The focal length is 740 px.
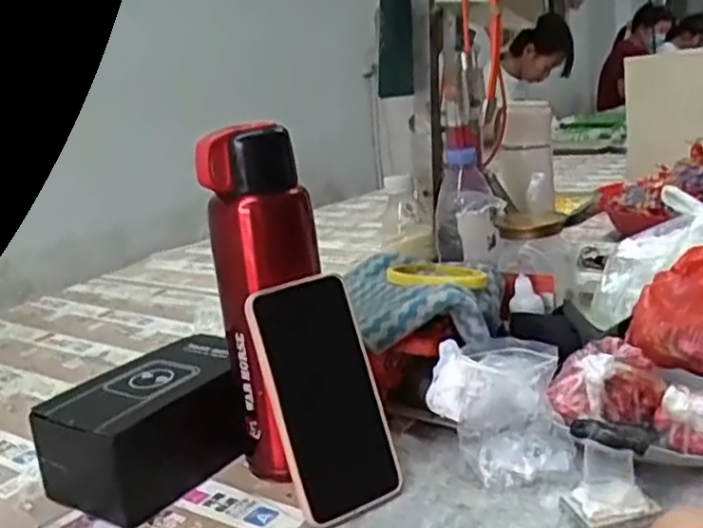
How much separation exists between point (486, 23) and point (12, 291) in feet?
5.94

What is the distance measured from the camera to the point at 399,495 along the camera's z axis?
0.52m

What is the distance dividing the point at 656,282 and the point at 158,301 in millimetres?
687

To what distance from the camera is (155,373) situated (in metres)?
0.59

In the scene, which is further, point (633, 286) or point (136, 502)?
point (633, 286)

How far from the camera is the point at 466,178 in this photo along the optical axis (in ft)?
2.64

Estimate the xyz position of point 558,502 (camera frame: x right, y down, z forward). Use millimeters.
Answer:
(136, 157, 483)

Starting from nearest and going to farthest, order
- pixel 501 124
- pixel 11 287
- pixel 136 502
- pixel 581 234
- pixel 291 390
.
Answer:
pixel 136 502 → pixel 291 390 → pixel 501 124 → pixel 581 234 → pixel 11 287

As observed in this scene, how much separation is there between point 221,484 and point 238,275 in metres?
0.16

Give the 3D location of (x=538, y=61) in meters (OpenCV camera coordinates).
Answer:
(0.616, -0.669, 2.431)

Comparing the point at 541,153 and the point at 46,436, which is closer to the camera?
the point at 46,436

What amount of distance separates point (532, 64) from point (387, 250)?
6.156 ft

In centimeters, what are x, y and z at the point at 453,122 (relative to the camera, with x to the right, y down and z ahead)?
(11.9, -16.4, 85.8)

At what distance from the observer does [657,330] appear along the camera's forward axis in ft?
1.94

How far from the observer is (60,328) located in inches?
38.21

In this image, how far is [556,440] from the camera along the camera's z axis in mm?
524

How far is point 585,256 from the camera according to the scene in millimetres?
994

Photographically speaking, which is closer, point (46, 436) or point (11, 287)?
point (46, 436)

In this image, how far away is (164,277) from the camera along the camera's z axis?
113.9cm

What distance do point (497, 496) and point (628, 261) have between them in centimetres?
35.0

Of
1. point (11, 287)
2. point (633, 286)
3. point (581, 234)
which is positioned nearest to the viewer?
point (633, 286)

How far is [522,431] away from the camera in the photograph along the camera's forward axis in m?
0.54

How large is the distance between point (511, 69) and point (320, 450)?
2165mm
